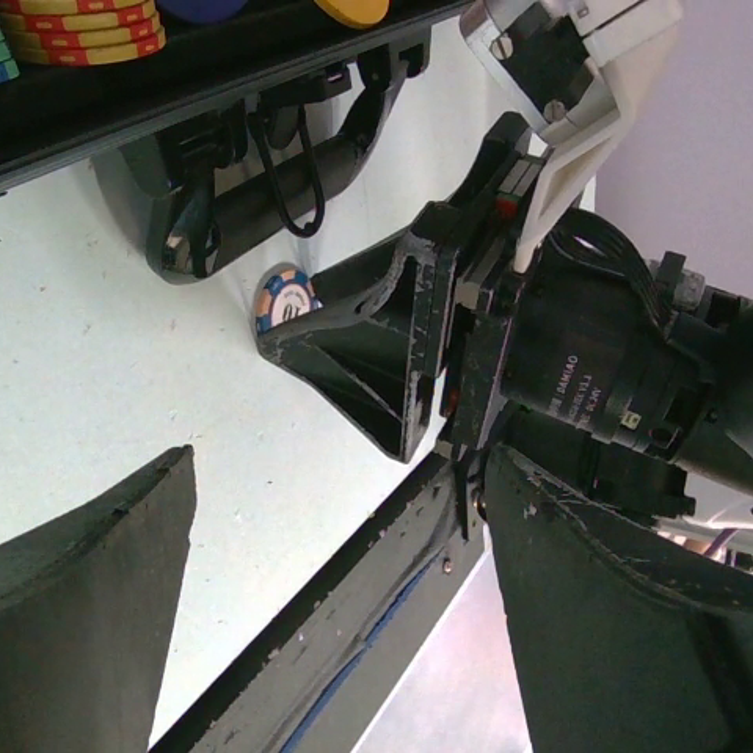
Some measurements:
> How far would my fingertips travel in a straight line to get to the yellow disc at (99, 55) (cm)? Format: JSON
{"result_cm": 10.9}
